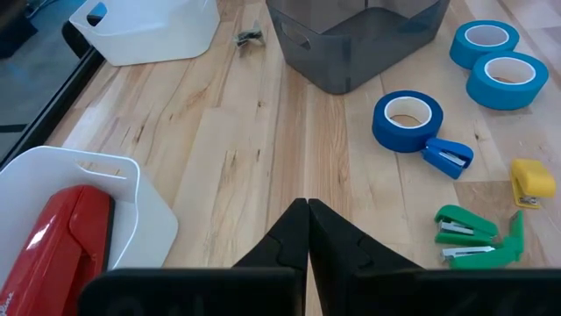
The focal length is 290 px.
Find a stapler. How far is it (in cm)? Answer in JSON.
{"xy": [532, 180], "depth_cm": 21.1}
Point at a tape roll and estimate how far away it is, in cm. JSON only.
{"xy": [401, 139], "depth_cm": 26.1}
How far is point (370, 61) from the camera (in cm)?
31.4
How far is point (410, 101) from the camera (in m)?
0.281
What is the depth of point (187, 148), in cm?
32.8
